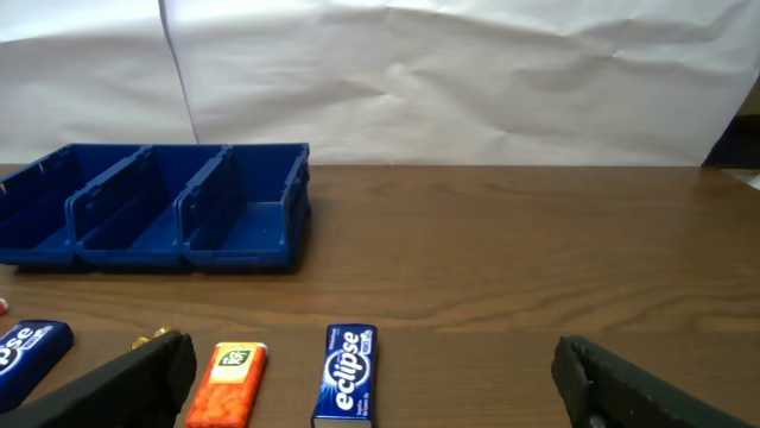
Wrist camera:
- To back the gripper away from the orange box seen at 226,396 along the image's horizontal axis, should it move left or right?
- right
- Tell me if the fingertips are on the left or right side of the blue packet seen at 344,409 as seen in the image.
- right
- Does a forward move of 6.4 centimetres leave the gripper's fingertips short of the blue packet? Reply YES or NO.
- YES
